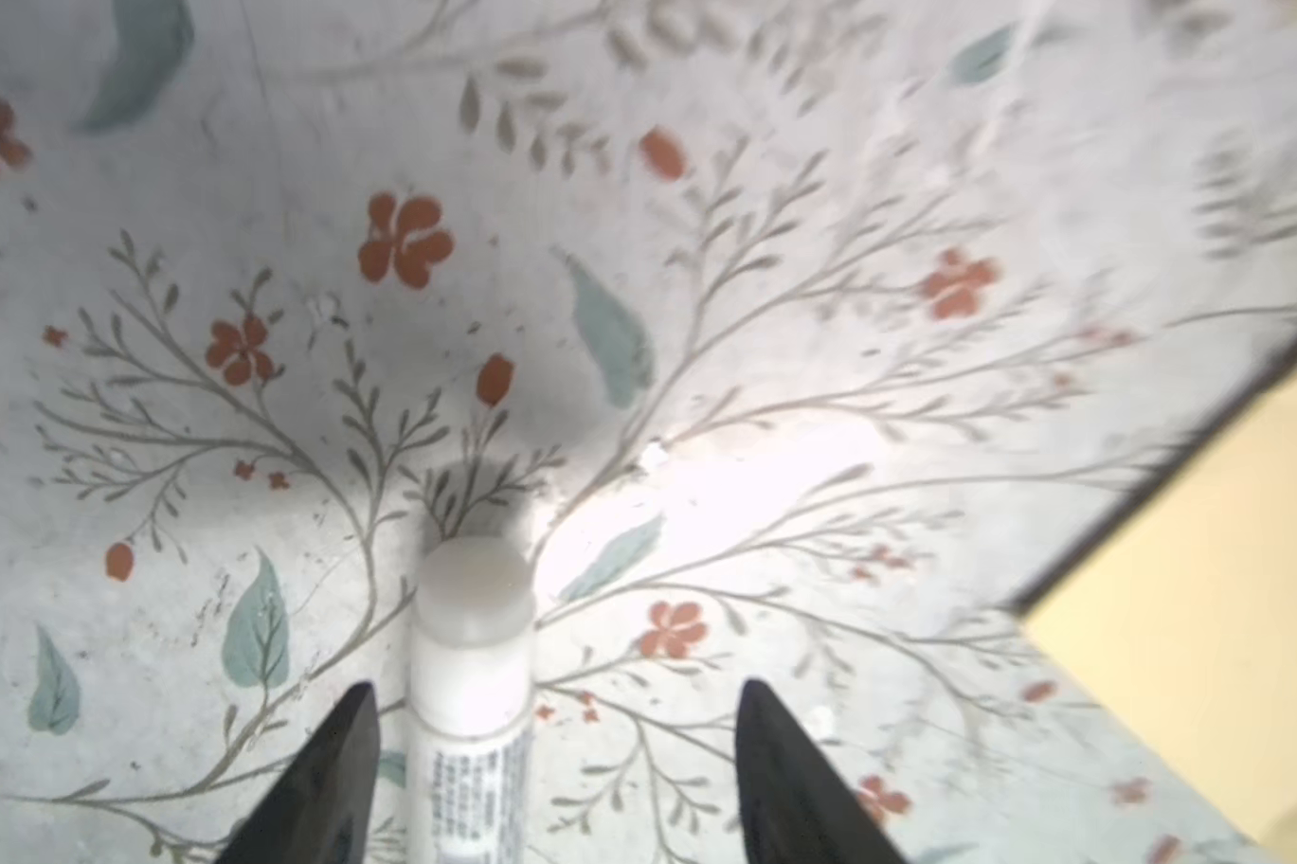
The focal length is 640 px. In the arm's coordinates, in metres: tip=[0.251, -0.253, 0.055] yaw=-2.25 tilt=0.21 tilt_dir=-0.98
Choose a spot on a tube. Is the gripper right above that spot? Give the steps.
Tube: pixel (470, 674)
Spot straight below the gripper: (540, 613)
Offset right in the image ≈ -0.013 m
Offset up in the image ≈ -0.006 m
Image right, in the arm's axes = (cos(yaw), sin(yaw)) = (cos(-2.25), sin(-2.25)) = (-0.628, -0.778)
Image up, in the arm's axes = (-sin(yaw), cos(yaw)) = (0.778, -0.628)
Move = offset right * image right + offset up * image up = -0.013 * (-0.628, -0.778) + (-0.006) * (0.778, -0.628) = (0.003, 0.014) m
New position = tip + move = (0.251, -0.253) + (0.003, 0.014) = (0.254, -0.239) m
Length of the move = sqrt(0.003^2 + 0.014^2) = 0.014 m
Lined up (within 0.02 m)? 0.014 < 0.02, so yes
